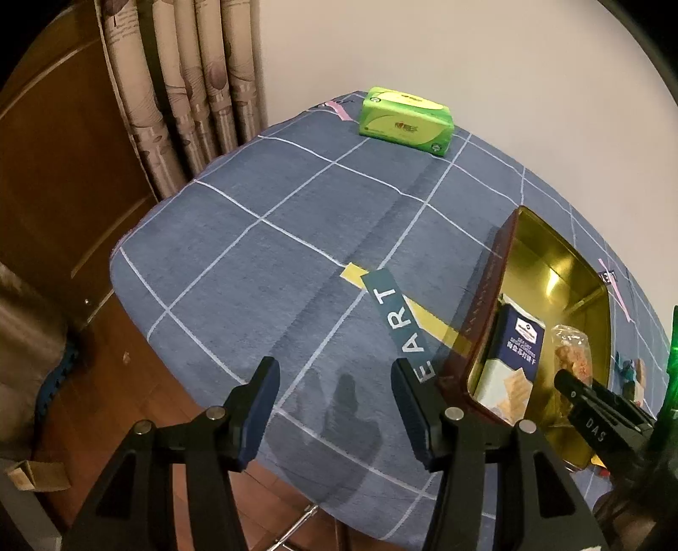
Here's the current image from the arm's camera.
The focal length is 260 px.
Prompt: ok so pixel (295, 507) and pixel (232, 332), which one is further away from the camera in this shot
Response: Pixel (295, 507).

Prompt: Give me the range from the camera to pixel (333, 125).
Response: 0.344 meters.

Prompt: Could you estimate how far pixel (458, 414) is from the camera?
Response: 0.070 meters.

